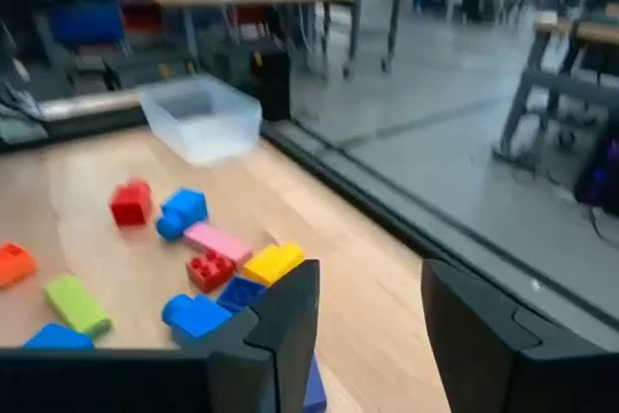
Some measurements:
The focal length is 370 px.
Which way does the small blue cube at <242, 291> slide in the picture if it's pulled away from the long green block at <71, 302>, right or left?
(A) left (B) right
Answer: B
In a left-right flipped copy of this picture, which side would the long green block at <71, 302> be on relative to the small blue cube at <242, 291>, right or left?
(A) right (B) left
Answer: A
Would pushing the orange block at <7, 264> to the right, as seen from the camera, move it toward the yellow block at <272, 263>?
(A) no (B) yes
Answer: B
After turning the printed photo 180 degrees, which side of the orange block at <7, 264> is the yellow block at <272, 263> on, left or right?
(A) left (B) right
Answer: A
